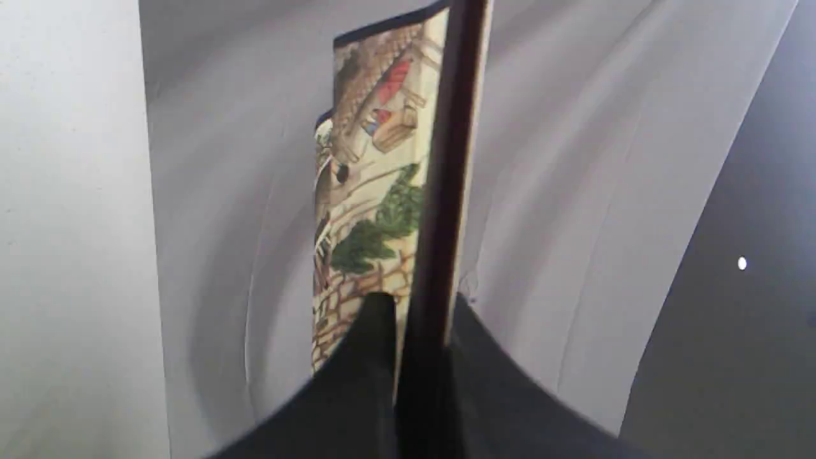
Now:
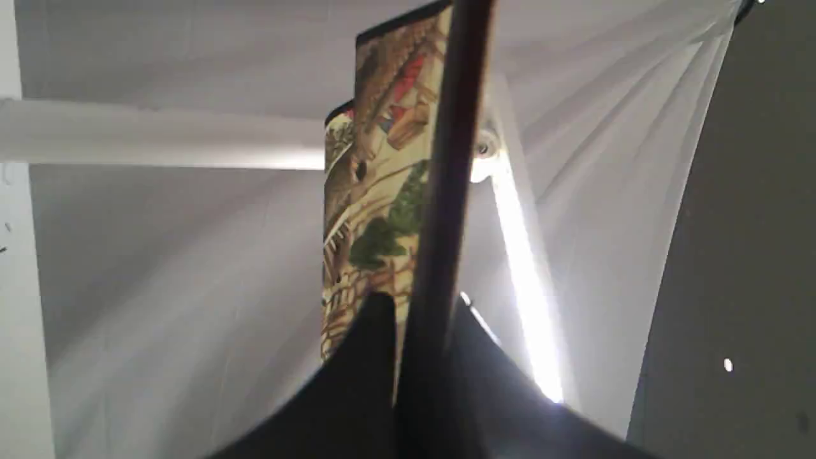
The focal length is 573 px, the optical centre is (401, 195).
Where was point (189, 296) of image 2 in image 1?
[237, 108]
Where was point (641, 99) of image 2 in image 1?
out of view
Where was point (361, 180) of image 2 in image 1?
moved
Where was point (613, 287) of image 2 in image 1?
[682, 142]
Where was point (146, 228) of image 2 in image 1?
[194, 26]
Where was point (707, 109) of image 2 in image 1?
out of view
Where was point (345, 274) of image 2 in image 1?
moved
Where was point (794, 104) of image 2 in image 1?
out of view
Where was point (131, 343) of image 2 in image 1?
[176, 154]
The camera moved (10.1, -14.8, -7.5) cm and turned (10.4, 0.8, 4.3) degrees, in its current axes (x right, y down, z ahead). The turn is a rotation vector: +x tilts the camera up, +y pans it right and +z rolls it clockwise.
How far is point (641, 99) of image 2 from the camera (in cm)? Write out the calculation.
Same point in image 1: out of view, so can't triangulate
Estimated depth ≈ 124.4 cm
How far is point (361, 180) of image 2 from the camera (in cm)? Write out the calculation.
Same point in image 1: it moved, so can't triangulate
Estimated depth ≈ 16.1 cm
